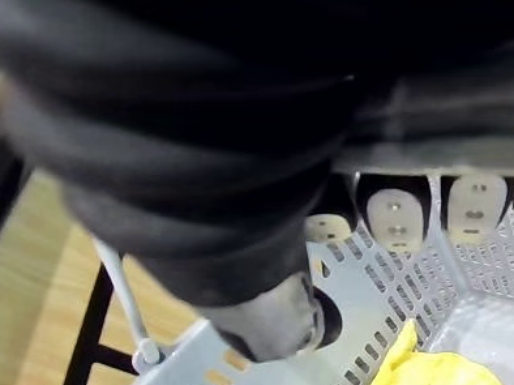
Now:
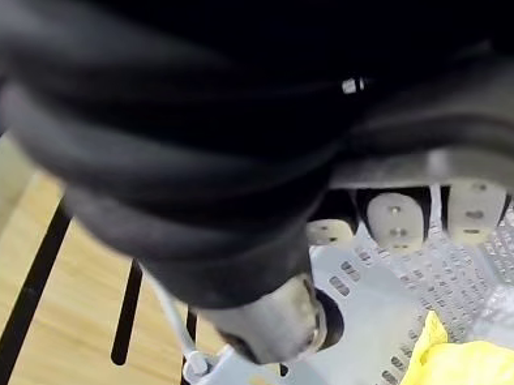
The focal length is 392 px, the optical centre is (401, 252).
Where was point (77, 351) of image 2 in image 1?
hidden
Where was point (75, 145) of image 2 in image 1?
on the gripper
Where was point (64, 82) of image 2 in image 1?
on the gripper
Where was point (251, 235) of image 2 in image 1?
on the gripper
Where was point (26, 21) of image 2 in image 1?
on the gripper
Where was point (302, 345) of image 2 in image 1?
on the gripper
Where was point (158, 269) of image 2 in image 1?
on the gripper
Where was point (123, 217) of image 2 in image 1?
on the gripper
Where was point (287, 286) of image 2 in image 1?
on the gripper
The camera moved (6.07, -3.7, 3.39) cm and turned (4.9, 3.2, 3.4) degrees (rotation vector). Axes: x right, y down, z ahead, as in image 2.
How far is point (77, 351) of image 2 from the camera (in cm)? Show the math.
Match in image 1: hidden, so can't triangulate
Depth by eye: about 31.3 cm
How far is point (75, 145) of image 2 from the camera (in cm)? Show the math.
Match in image 1: it moves with the camera, so can't triangulate
Depth by eye: about 4.9 cm
